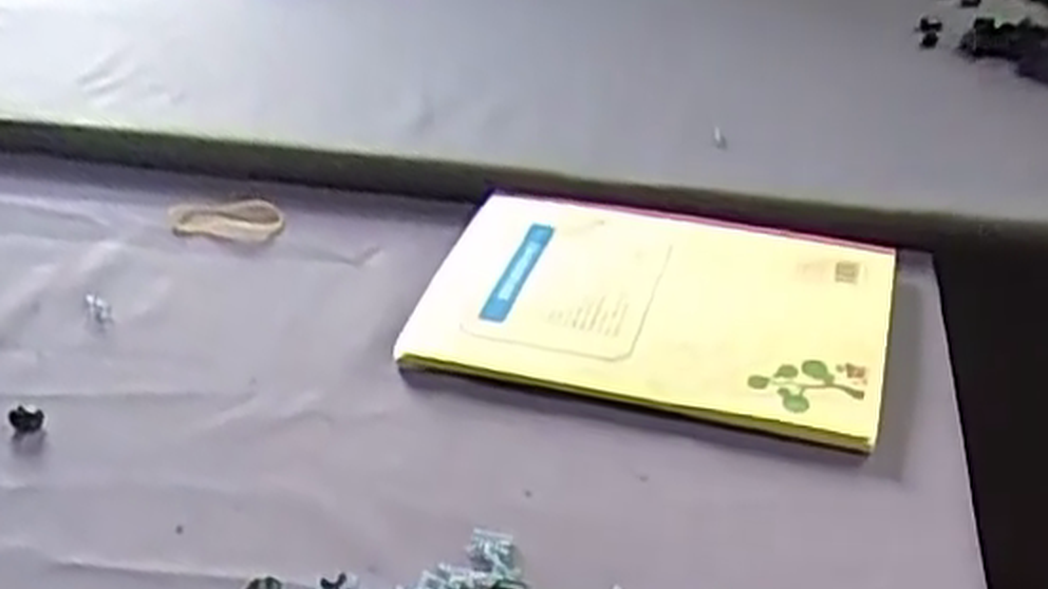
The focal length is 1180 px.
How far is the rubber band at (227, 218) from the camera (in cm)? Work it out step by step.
Endpoints: (169, 221), (284, 221)
Actual size ≈ 5.9 cm
Size in pixels = 284 − 169 = 115 px
Depth = focal length × actual size ÷ size in pixels = 1180 × 5.9 ÷ 115 = 60.5 cm
